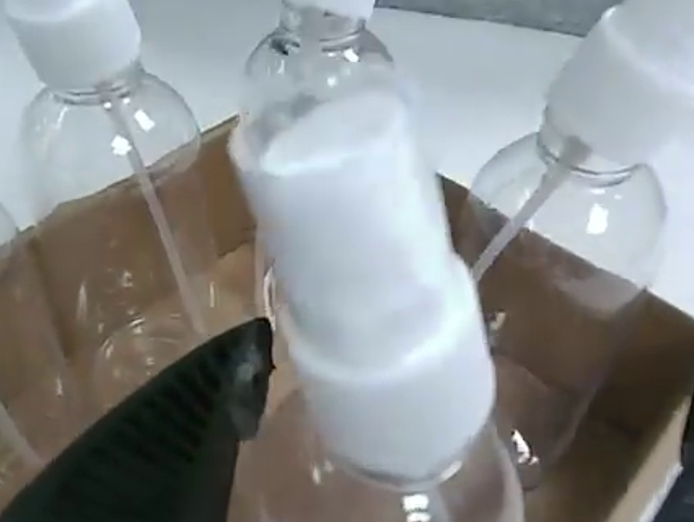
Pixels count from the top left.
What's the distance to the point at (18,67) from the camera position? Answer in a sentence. It's about 32.7 cm away.
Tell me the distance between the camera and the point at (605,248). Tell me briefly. 15.1 cm from the camera.
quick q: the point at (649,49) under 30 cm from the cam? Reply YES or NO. YES.
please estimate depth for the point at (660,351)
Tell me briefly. Roughly 20.2 cm from the viewpoint.
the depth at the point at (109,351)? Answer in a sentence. The point at (109,351) sits about 22.4 cm away.
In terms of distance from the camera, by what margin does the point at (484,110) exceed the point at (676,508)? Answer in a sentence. That's about 23.6 cm.
